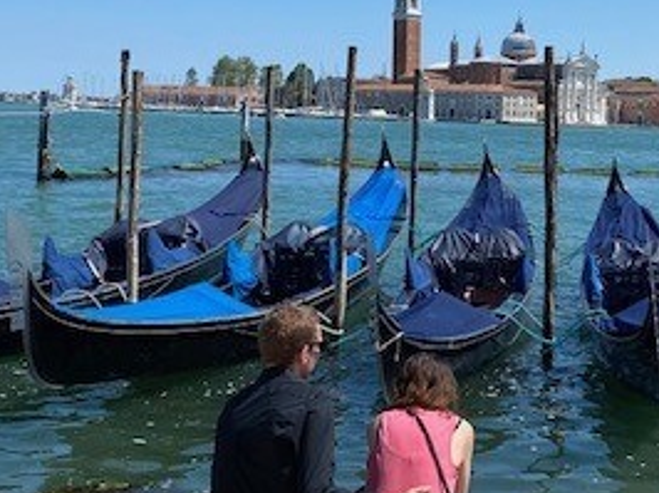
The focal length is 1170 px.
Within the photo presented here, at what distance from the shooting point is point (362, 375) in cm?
899

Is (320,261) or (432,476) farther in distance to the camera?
(320,261)

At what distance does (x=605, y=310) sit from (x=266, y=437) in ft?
23.4

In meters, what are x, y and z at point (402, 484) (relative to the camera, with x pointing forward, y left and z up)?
(3.07, -0.19, -0.61)

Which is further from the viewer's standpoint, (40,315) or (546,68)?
(546,68)

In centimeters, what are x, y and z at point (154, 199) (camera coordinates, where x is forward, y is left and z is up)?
(2632, 372, 105)

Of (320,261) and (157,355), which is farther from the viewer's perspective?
(320,261)

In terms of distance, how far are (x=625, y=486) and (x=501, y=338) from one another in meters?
2.81

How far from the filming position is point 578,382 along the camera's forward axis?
28.2 ft

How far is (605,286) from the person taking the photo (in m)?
10.3

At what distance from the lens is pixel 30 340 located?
7.52m

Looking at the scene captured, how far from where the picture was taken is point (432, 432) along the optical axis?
10.1 feet

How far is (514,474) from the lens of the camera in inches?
252

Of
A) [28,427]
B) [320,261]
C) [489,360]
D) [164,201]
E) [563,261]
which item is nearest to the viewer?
[28,427]

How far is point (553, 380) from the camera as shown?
8712mm

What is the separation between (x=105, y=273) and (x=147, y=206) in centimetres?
1419

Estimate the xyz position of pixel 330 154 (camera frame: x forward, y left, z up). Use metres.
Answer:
(48.70, -0.08, 3.77)

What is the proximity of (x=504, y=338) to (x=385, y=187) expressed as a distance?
641 cm

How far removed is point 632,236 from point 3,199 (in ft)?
53.0

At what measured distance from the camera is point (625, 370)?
26.4 ft

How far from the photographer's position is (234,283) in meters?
10.2

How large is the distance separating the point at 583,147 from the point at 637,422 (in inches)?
2313

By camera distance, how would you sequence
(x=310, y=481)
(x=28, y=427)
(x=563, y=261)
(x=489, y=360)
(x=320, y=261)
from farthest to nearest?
(x=563, y=261) > (x=320, y=261) > (x=489, y=360) > (x=28, y=427) > (x=310, y=481)
